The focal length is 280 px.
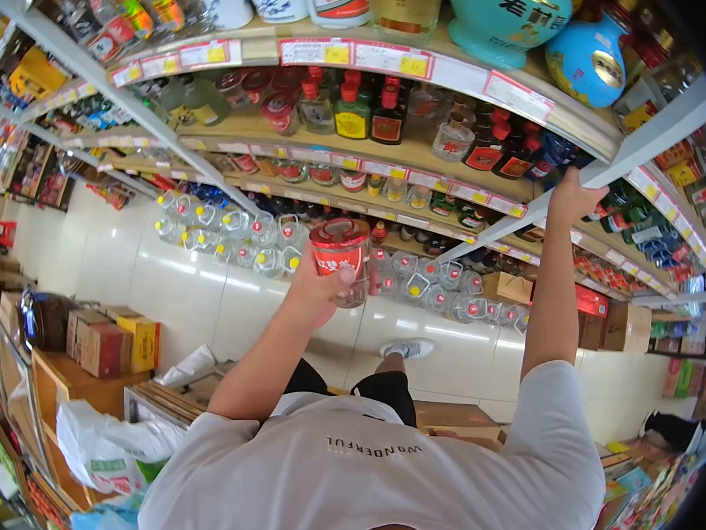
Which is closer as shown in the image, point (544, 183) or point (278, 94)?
point (278, 94)

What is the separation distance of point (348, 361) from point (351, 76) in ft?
4.338

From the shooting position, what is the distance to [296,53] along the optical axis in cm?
26.6

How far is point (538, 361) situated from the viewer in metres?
0.340

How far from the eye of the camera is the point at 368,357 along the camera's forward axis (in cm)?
160.8

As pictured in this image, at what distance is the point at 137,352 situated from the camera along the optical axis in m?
1.254

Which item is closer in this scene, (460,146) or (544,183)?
(460,146)

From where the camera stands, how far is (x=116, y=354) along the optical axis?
1.093 meters

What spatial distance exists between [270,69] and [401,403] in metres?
0.928

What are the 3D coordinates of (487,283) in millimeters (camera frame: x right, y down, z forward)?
(674, 87, 1280)

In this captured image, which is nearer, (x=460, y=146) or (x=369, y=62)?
(x=369, y=62)

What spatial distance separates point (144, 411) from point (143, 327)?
853 millimetres

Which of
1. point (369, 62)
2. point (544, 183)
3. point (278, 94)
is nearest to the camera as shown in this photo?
point (369, 62)

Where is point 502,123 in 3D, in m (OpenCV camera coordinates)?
(0.267, -0.244, 0.390)

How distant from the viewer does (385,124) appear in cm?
47.0

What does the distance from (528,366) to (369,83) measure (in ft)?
1.825

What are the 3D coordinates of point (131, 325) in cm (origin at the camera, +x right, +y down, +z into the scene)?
(-129.7, 35.9, 123.6)

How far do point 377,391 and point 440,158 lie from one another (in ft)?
2.277

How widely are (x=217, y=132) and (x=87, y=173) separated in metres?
1.265

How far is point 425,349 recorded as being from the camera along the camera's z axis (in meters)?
1.378

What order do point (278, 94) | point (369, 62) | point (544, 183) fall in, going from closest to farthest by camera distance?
1. point (369, 62)
2. point (278, 94)
3. point (544, 183)

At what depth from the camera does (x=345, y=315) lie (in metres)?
1.411

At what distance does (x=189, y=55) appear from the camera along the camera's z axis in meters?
0.264
